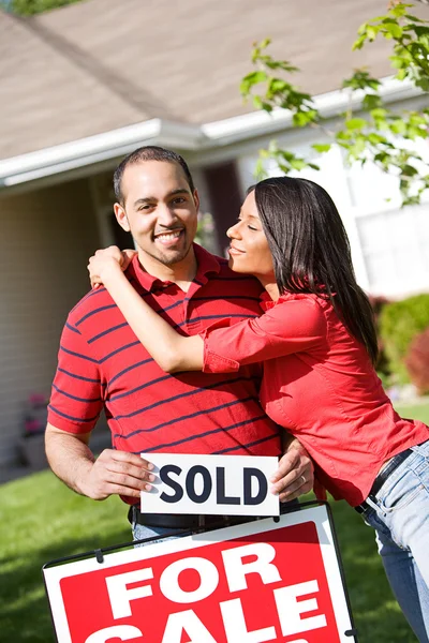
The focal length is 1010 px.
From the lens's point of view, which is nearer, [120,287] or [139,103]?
[120,287]

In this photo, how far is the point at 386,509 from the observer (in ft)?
9.84

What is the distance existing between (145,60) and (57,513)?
794 cm

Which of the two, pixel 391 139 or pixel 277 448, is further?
pixel 391 139

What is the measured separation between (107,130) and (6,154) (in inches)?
51.4

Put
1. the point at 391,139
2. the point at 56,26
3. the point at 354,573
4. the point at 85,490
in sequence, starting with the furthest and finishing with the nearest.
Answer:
1. the point at 56,26
2. the point at 391,139
3. the point at 354,573
4. the point at 85,490

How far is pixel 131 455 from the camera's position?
293 centimetres

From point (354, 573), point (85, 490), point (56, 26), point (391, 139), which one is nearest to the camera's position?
point (85, 490)

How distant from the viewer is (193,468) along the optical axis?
2.94 metres

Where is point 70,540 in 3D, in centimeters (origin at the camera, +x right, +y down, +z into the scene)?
(-113, 171, 790)

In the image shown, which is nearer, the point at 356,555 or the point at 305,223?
the point at 305,223

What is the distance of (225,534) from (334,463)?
15.4 inches

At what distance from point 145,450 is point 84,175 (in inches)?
379

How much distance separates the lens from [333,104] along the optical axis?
1176 centimetres

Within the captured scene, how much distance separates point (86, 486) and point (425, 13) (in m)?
11.1

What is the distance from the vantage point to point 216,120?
1284cm

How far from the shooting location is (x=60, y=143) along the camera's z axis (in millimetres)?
12125

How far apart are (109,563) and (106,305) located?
32.0 inches

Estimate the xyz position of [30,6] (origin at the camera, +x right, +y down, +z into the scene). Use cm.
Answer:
(-575, -984, 3166)

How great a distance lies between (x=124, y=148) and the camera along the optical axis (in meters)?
11.7

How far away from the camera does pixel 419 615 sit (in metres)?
3.15

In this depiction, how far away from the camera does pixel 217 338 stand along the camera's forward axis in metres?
3.08

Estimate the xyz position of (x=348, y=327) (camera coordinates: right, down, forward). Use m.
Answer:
(0.42, 0.02, 3.16)
